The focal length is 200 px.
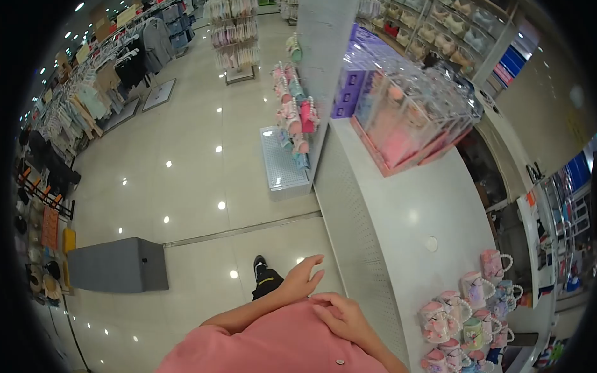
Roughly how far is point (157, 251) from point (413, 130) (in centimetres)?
183.7

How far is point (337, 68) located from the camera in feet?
1.925

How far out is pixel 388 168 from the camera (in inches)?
25.97

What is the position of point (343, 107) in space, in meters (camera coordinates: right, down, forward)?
(0.180, -0.329, 0.746)

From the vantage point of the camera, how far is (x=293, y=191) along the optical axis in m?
1.612

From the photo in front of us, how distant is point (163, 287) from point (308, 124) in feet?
5.835

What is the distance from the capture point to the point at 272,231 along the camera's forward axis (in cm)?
155.5

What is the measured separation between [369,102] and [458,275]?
2.617 ft

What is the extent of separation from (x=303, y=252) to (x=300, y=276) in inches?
43.94

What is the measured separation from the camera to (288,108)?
0.879 meters

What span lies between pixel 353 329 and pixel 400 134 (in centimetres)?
56.2

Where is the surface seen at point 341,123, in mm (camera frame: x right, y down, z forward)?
(176, -266, 777)

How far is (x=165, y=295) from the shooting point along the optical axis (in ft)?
4.282

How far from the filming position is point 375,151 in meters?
0.701

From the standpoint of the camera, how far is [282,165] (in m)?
1.420

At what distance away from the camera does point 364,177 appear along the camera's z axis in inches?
27.54

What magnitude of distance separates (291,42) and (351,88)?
554mm

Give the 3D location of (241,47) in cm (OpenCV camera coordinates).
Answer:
(-72.4, -172.7, 188.0)
